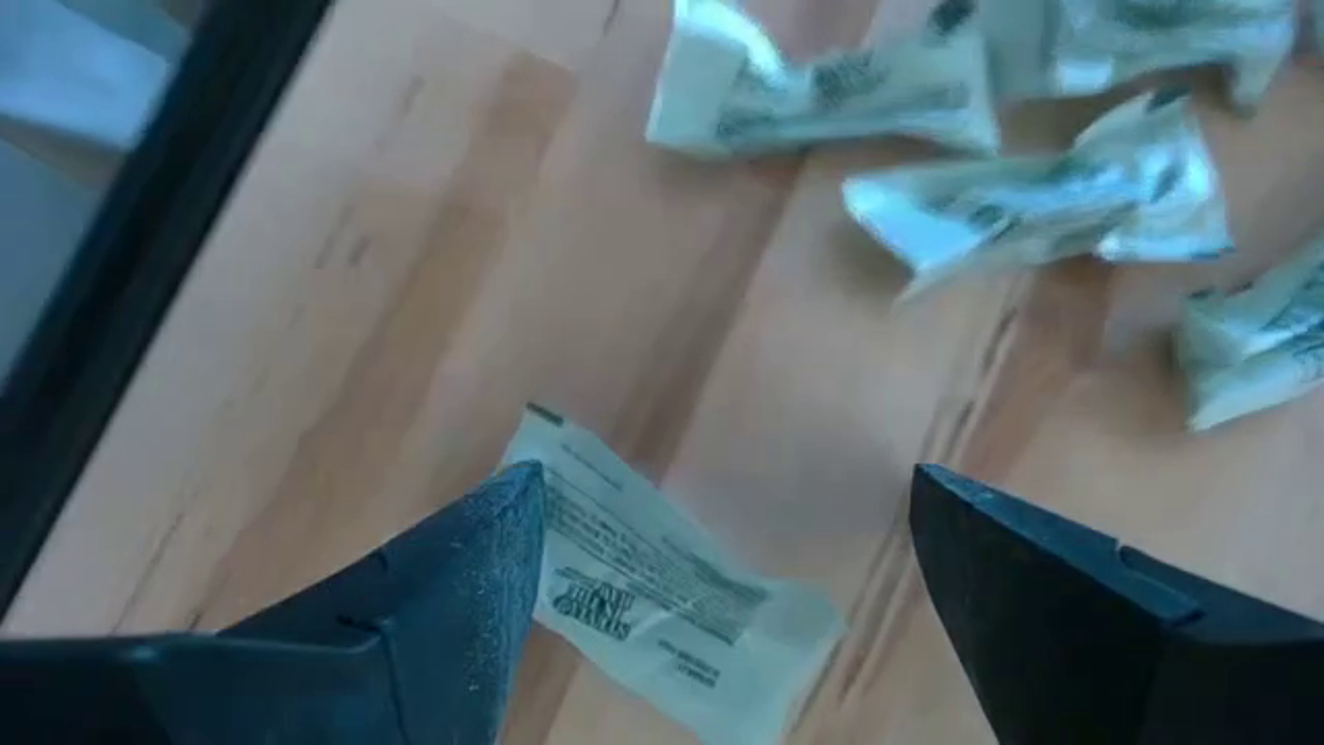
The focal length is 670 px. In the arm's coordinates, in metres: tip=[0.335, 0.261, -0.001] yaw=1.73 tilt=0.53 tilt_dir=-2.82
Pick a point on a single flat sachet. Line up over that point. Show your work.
Single flat sachet: pixel (652, 576)
Spot straight below the gripper: (738, 487)
Offset right in the image ≈ -0.015 m
Offset up in the image ≈ -0.015 m
Image right, in the arm's axes = (cos(yaw), sin(yaw)) = (cos(1.73), sin(1.73)) = (-0.159, 0.987)
Image up, in the arm's axes = (-sin(yaw), cos(yaw)) = (-0.987, -0.159)
Move = offset right · image right + offset up · image up = -0.015 · (-0.159, 0.987) + (-0.015) · (-0.987, -0.159) = (0.017, -0.012) m
New position = tip + move = (0.335, 0.261) + (0.017, -0.012) = (0.352, 0.249) m
Length of the move = √(0.017² + (-0.012)²) = 0.021 m
Lined up to begin with (within 0.02 m)? 0.021 ≥ 0.02, so no
